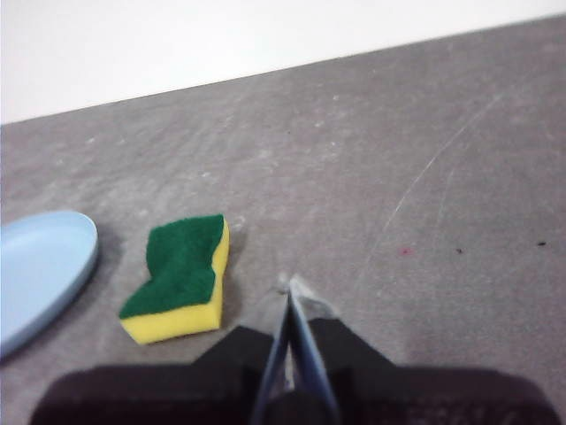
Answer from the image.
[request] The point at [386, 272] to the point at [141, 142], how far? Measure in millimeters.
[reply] 480
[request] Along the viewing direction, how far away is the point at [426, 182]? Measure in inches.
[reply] 14.3
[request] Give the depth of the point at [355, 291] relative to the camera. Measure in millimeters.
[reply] 283
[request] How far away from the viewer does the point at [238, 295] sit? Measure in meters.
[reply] 0.309
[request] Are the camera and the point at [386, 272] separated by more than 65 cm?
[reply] no
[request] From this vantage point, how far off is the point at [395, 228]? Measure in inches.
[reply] 12.8
